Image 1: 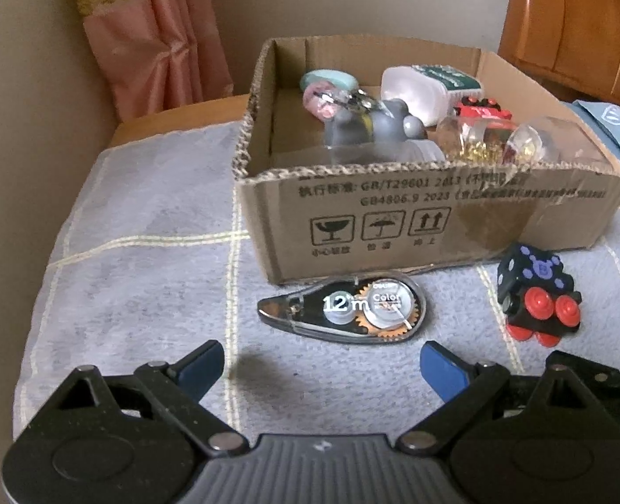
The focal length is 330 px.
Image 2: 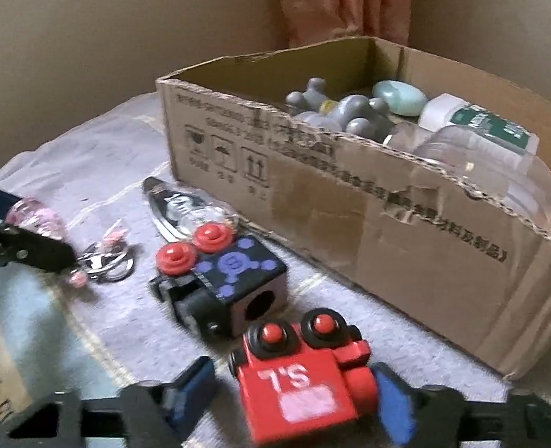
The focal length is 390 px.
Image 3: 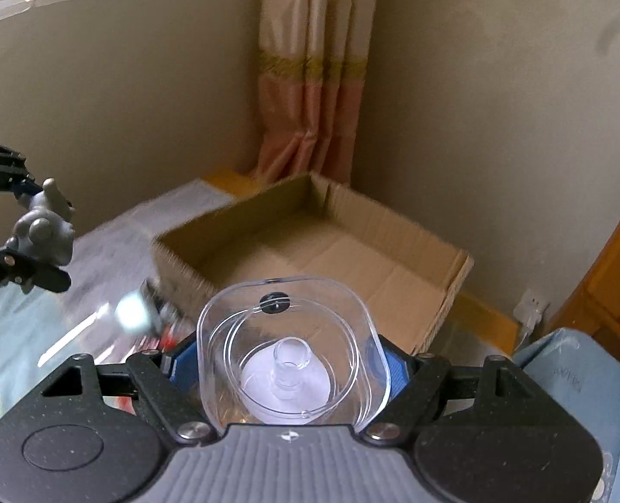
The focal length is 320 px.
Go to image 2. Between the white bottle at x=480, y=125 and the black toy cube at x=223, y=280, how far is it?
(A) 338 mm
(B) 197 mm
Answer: (B) 197 mm
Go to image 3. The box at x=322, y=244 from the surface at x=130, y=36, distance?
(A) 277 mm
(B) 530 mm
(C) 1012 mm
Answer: (B) 530 mm
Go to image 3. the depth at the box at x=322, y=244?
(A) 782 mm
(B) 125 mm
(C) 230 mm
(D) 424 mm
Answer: (D) 424 mm
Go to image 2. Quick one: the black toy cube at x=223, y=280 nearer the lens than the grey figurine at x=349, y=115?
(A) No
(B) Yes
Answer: (B) Yes
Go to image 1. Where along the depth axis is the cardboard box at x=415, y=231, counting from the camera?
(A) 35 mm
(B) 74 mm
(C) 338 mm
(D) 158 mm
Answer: (D) 158 mm
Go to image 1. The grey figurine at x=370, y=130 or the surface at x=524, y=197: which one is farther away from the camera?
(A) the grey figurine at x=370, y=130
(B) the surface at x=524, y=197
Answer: (A) the grey figurine at x=370, y=130
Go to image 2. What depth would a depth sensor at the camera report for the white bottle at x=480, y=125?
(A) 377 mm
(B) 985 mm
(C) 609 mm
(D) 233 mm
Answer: (D) 233 mm
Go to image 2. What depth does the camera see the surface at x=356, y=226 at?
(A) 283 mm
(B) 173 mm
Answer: (B) 173 mm
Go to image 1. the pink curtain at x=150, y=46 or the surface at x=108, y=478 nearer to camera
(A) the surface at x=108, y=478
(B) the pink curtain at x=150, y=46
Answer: (A) the surface at x=108, y=478
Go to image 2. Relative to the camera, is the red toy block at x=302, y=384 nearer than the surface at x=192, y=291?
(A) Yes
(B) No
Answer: (A) Yes
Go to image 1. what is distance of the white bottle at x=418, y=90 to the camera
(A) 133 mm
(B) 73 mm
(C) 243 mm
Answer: (C) 243 mm
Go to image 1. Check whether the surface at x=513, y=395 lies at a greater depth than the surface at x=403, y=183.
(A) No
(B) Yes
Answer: (A) No
